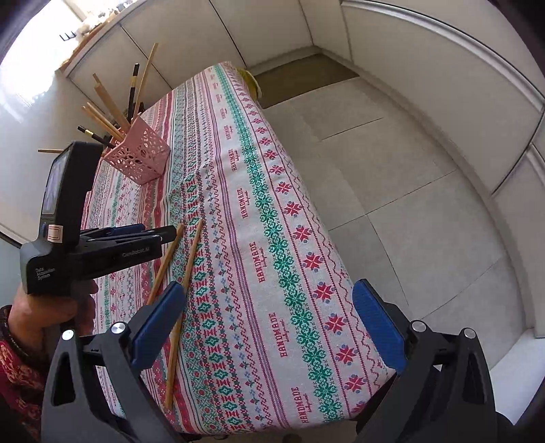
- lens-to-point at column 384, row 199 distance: 19.2 inches
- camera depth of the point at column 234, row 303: 7.3 inches
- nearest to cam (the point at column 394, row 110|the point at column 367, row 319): The point at column 367, row 319
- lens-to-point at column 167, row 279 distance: 8.9 inches
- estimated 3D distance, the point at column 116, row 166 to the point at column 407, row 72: 30.0 inches
